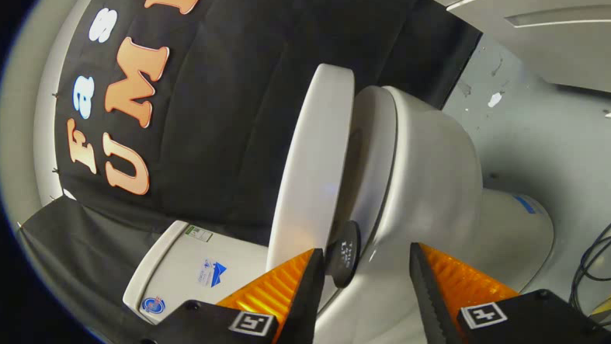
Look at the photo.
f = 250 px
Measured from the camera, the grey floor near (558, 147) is thirty-two centimetres away.
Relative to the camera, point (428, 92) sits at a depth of eighty-six centimetres.
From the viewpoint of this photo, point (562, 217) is twenty-nine centimetres away.
